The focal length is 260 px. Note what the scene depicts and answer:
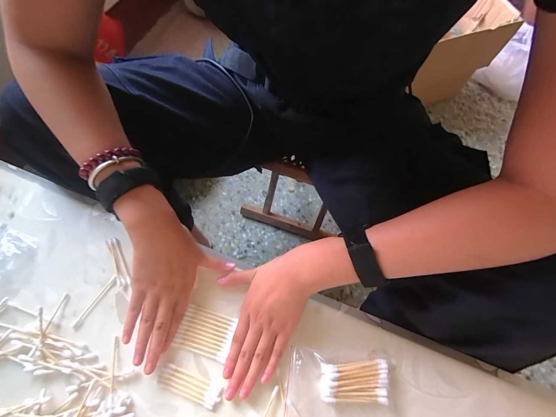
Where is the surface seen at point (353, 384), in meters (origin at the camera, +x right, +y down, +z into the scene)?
(0.081, 0.189, 0.278)

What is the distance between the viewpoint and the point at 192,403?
278 millimetres

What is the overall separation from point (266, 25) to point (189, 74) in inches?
8.78

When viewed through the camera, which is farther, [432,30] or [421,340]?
[421,340]

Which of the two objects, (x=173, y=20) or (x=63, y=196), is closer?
(x=63, y=196)

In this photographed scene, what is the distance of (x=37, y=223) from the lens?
1.134 ft

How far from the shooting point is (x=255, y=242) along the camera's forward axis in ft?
2.53

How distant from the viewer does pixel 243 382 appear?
279 mm

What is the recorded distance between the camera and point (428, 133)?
0.36 metres

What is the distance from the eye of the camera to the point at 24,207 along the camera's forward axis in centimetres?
35.5

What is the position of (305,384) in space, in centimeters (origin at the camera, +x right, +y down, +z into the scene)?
(3.1, 19.5, 28.7)

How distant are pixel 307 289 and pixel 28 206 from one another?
0.39m

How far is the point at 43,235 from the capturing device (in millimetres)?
340

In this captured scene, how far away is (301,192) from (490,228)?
653 mm

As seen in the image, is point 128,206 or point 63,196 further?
point 63,196

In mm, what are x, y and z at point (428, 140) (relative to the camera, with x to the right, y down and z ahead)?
(209, -94, 358)

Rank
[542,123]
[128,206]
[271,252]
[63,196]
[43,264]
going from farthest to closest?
[271,252]
[63,196]
[43,264]
[128,206]
[542,123]

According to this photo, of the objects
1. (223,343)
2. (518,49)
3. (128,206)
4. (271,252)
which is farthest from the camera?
(518,49)

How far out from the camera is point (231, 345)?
297 mm

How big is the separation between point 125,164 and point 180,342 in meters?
0.21

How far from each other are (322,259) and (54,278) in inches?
13.07

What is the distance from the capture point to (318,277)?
0.25m

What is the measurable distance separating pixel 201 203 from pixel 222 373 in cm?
58.7
